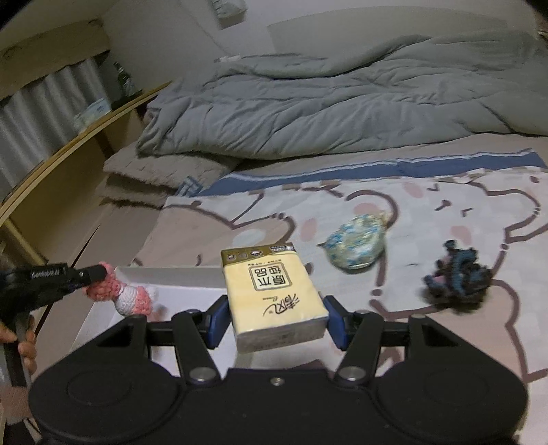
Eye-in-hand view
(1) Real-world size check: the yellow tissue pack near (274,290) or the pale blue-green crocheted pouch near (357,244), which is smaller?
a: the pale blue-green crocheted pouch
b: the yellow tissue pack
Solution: b: the yellow tissue pack
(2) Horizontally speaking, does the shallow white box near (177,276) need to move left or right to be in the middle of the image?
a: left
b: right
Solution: b: right
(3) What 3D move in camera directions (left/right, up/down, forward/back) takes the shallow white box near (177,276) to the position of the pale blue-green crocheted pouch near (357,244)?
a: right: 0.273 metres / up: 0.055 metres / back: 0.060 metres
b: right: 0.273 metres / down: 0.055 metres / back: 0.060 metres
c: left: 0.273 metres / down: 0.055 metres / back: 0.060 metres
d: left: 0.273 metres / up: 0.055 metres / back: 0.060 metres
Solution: a: right: 0.273 metres / up: 0.055 metres / back: 0.060 metres
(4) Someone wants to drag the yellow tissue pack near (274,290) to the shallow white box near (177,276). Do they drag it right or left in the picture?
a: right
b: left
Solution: b: left
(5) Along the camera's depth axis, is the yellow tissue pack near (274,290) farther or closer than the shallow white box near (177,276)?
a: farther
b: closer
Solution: b: closer
